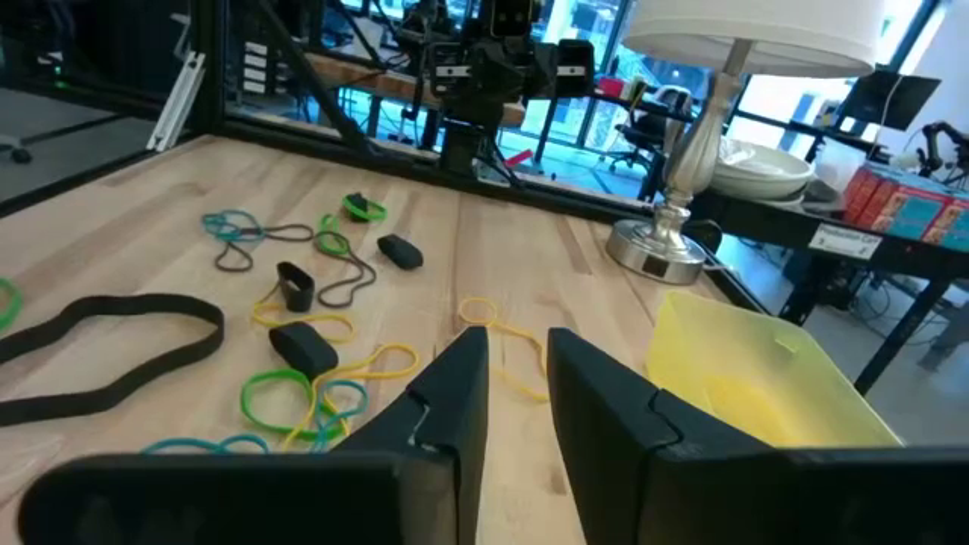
Operator: Would the gripper's fingertips stop short of the yellow bin seen at (742,364) on a forward move of 40cm?
[a] Yes
[b] No
Robot: [b]
Operator: Compared to the black strip seen at (46,407), does the yellow bin seen at (742,364) lie to the left or the right in this wrist-camera image?
[a] right
[b] left
Robot: [a]
Operator: To get to the yellow bin seen at (742,364), which way along the depth axis does the black strip seen at (46,407) move, closer to the camera or farther from it?
[a] closer
[b] farther
Robot: [b]
